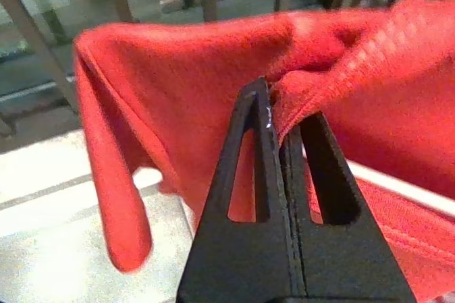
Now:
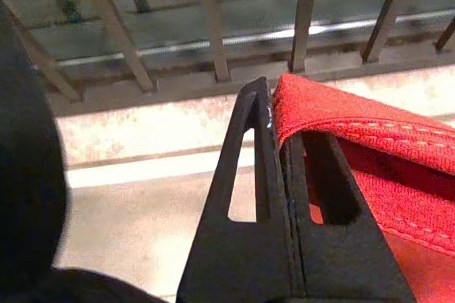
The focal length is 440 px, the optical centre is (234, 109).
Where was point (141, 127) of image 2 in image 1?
[9, 172]
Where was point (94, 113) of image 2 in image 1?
out of view
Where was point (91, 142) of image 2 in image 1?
out of view
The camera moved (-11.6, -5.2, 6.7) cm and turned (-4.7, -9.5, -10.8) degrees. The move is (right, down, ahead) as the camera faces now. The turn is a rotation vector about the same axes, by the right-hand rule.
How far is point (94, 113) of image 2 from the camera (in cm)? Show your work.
In image 1: out of view, so can't triangulate
Estimated depth ≈ 81.2 cm
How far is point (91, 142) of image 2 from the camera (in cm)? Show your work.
In image 1: out of view, so can't triangulate
Estimated depth ≈ 79.8 cm
